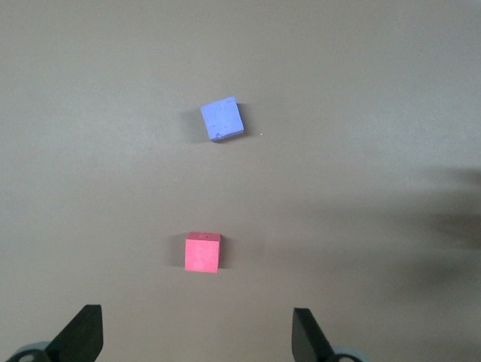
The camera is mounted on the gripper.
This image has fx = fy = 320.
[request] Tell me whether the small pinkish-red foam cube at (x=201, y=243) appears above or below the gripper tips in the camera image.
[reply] Above
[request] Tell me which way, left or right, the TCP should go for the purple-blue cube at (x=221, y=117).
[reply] Right
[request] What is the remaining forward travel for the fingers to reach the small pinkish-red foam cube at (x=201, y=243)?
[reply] About 16.2 in
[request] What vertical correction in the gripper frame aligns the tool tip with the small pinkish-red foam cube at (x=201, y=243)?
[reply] Down: 1.8 in
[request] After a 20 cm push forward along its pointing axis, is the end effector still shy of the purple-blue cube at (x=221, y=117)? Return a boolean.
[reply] True
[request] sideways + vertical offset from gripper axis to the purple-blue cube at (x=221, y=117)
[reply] Right: 0.6 in, then up: 6.9 in
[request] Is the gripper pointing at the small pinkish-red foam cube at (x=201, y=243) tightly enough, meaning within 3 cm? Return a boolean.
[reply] False
